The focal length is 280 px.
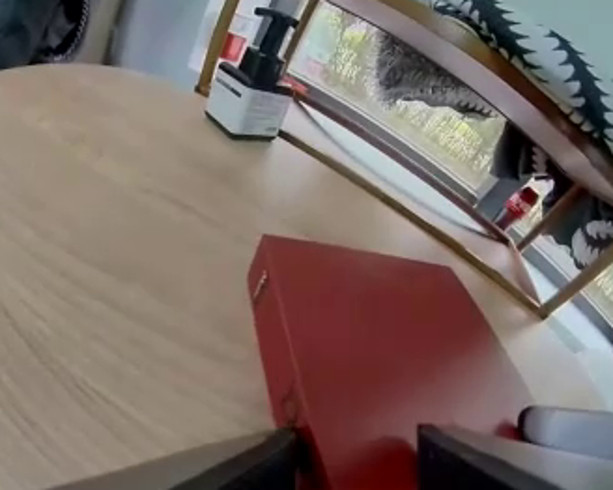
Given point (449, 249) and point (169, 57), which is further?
point (169, 57)

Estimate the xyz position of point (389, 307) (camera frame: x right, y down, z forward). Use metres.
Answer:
(0.045, 0.034, 0.147)

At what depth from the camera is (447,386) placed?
10.8 centimetres

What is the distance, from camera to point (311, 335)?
115mm

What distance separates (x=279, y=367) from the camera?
0.112 meters

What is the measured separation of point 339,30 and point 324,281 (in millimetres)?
1061

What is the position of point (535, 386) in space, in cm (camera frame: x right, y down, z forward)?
(22.8, 13.7, 20.3)

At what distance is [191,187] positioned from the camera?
0.717ft

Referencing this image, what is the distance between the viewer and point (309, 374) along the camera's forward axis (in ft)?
0.329

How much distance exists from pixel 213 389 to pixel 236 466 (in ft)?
0.189

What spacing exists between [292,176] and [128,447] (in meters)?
0.269

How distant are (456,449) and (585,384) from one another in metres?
0.433

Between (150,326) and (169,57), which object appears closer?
(150,326)

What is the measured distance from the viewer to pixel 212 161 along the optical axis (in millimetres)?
260

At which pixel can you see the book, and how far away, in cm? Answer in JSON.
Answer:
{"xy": [387, 360], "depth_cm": 12.0}

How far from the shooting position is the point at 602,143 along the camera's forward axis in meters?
0.208

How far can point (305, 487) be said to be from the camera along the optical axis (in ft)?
0.291

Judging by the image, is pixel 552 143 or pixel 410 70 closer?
pixel 552 143

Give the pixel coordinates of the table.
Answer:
[12,247]
